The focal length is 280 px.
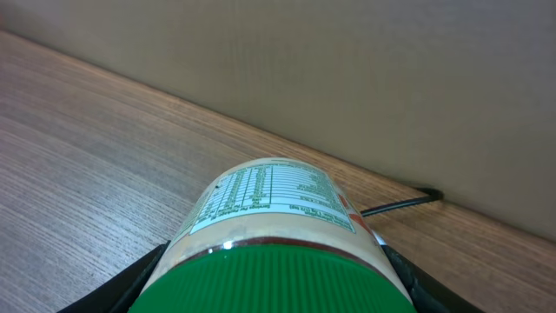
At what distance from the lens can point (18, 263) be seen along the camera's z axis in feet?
0.71

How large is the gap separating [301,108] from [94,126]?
8.63 inches

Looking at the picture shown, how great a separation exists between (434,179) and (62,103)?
388 mm

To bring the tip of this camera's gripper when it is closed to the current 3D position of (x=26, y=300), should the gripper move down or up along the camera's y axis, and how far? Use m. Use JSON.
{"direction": "down", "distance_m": 0.069}

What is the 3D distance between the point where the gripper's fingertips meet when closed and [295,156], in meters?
0.18

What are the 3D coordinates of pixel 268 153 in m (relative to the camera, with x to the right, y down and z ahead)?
(-0.007, -0.002, 0.274)

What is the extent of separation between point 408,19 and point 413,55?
0.02m

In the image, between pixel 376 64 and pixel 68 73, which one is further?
pixel 68 73

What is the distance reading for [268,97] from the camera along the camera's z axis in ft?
0.82

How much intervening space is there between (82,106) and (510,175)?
0.40 meters

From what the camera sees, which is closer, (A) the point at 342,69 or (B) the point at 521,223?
(A) the point at 342,69

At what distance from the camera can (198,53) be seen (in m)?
0.25

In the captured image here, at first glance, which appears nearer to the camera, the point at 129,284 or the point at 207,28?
the point at 129,284

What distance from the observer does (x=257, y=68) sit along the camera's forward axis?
0.23 meters

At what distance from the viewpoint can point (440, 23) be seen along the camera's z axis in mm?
143

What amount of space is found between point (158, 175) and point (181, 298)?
0.741 ft

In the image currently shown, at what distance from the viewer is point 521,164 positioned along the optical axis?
18.3 cm

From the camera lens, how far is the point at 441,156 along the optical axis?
0.686ft

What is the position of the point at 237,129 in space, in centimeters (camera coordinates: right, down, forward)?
(-3.9, -2.8, 29.1)

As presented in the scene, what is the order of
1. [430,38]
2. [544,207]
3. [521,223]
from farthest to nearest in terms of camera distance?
[521,223], [544,207], [430,38]

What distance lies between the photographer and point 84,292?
0.20 m

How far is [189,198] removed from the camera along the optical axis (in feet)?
0.81

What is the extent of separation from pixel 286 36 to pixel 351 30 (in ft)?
0.15

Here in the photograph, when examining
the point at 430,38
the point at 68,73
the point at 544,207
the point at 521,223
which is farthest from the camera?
the point at 68,73

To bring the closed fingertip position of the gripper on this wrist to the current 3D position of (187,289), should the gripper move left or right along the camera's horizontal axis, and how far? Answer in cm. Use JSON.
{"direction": "left", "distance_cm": 1.7}

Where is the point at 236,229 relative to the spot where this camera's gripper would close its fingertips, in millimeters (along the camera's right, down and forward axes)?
(-9, -18, -29)

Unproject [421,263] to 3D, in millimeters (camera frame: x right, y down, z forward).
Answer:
(114, 83, 216)
